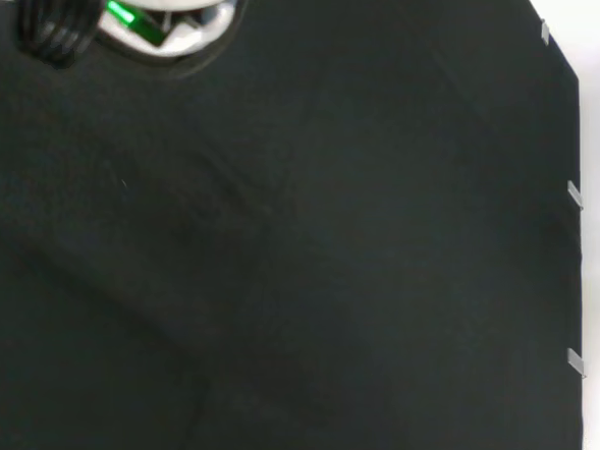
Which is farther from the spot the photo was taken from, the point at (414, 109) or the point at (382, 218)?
The point at (414, 109).
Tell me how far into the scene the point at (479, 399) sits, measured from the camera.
557mm.
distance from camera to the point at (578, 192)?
879mm.
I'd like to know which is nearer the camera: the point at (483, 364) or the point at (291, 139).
The point at (291, 139).
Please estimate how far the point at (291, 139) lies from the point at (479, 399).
291mm.
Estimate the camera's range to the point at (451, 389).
529mm.
